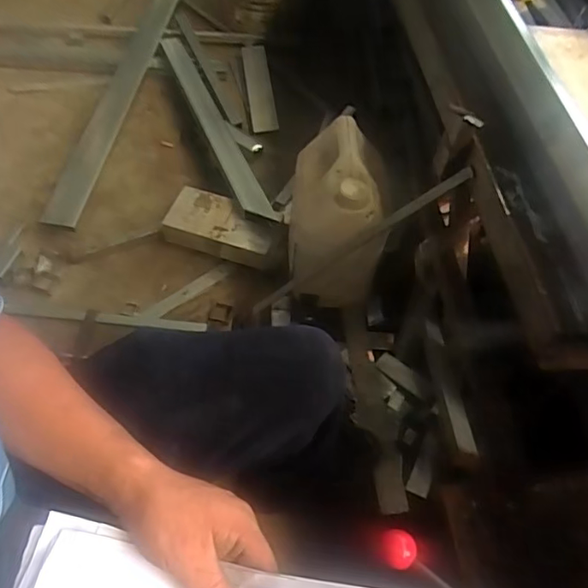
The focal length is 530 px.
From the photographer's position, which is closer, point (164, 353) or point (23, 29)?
point (164, 353)

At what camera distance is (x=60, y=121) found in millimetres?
1294

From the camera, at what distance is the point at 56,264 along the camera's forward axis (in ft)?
3.638

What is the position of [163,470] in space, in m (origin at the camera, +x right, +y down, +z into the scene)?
(-0.098, 0.132, 0.396)

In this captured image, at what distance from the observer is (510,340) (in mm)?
705

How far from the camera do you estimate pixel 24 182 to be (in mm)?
1215

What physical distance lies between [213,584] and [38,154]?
3.836 ft

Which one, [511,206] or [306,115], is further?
[306,115]

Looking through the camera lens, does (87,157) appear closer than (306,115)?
Yes

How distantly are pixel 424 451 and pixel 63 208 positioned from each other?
90.7 cm

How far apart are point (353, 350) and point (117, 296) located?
49.3 cm

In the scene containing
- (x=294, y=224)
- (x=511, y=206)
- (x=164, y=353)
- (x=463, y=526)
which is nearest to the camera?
(x=164, y=353)

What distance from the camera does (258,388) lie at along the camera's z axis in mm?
505

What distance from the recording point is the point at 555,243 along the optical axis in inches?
26.36

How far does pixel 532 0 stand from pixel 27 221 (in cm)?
117.5

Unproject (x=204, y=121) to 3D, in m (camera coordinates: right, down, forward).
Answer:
(-0.207, -0.401, 1.225)

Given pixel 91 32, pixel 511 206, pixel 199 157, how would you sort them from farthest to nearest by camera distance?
pixel 91 32, pixel 199 157, pixel 511 206

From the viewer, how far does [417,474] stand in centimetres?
91.0

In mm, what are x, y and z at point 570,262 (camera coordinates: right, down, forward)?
(342, -39, 653)

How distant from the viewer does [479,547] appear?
603 mm

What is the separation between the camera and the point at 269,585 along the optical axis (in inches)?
14.17

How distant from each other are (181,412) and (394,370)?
0.596 metres

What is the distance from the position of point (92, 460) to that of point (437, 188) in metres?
0.621
